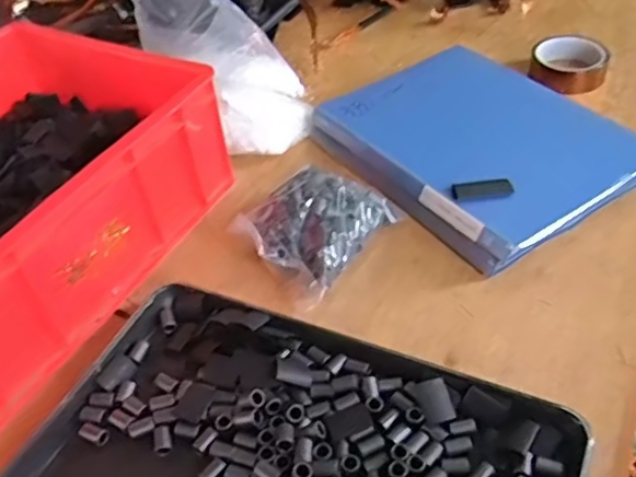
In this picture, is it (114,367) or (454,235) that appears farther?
(454,235)

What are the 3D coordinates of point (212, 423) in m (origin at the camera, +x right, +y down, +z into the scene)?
(-0.083, 0.147, 0.532)

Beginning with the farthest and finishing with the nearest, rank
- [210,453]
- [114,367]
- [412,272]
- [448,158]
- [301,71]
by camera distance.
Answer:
[301,71]
[448,158]
[412,272]
[114,367]
[210,453]

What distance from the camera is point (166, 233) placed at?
68.2 cm

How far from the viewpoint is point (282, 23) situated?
102.5 cm

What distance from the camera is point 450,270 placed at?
65.1cm

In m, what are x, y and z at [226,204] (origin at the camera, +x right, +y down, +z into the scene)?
(-0.101, -0.038, 0.742)

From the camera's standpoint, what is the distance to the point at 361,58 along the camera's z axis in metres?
0.960

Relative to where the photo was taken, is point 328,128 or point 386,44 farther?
point 386,44

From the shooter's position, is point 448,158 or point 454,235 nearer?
point 454,235

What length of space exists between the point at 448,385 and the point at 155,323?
27.2 centimetres

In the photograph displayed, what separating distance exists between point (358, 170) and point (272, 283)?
7.22 inches

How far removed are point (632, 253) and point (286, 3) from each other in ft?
1.971

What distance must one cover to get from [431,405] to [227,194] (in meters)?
0.343

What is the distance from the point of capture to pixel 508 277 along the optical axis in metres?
0.627

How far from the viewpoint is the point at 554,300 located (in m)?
0.604

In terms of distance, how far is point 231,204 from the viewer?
0.741 metres

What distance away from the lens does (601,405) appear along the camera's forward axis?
1.726ft

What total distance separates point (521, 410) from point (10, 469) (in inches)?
15.50

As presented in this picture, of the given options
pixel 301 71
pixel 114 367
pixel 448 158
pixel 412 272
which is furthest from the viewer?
pixel 301 71

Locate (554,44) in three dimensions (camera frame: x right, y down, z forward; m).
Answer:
(0.304, -0.249, 0.870)

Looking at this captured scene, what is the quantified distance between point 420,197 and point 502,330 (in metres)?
0.165

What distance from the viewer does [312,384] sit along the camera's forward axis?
0.547m
